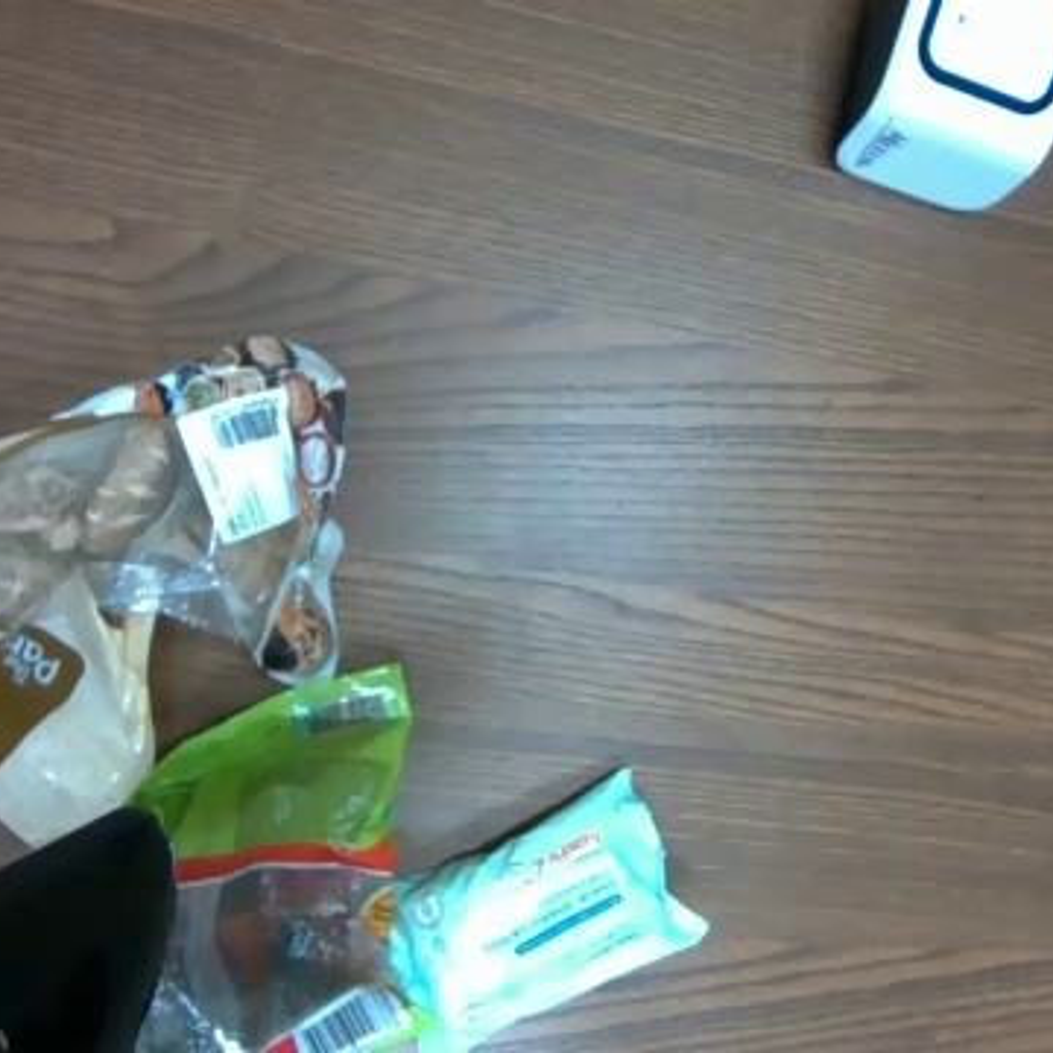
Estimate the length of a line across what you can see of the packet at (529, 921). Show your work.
Physical size ≈ 12.1 cm
Endpoints: (401, 986), (662, 855)
Size in pixels = √((662 − 401)² + (986 − 855)²) = 292 px
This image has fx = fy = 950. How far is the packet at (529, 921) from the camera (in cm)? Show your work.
Distance from the camera = focal length × physical size / size in pixels = 950 × 12.1 / 292 = 39.4 cm
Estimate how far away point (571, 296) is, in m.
0.439
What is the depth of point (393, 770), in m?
0.399
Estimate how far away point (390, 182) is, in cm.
42.0
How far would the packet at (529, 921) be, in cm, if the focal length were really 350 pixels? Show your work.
Distance from the camera = focal length × physical size / size in pixels = 350 × 12.1 / 292 = 14.5 cm
